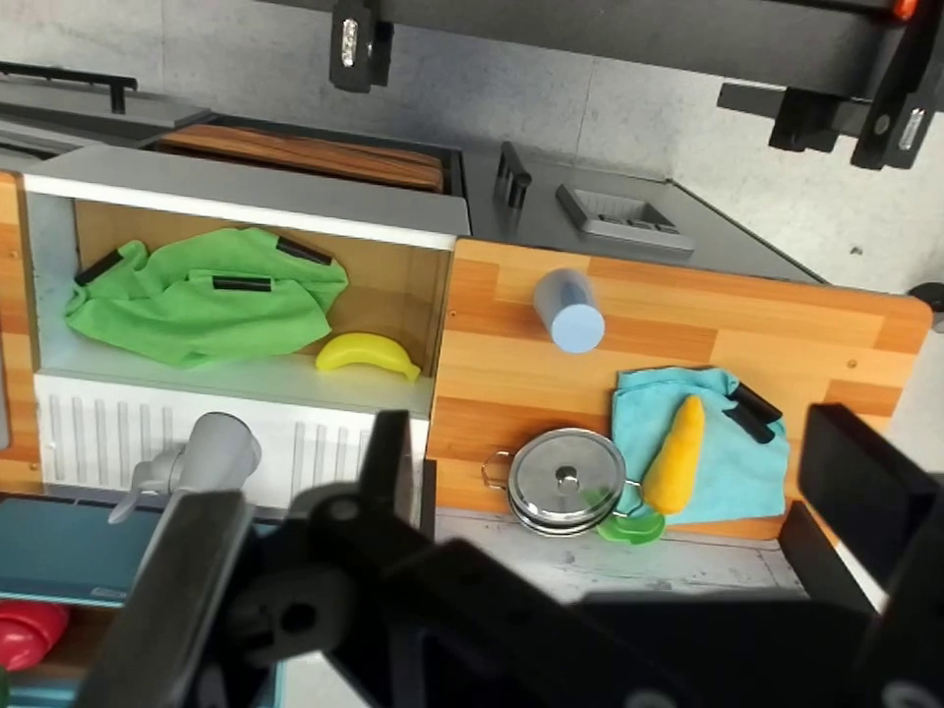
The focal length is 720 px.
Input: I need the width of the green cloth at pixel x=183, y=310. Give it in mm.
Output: About 113 millimeters
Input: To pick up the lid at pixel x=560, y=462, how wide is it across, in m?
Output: About 0.101 meters
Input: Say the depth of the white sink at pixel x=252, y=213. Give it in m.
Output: About 0.566 meters
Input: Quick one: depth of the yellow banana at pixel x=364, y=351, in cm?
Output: About 66.6 centimeters
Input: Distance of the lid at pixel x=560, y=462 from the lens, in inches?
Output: About 24.3 inches
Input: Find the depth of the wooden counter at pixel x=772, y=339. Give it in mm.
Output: About 592 millimeters
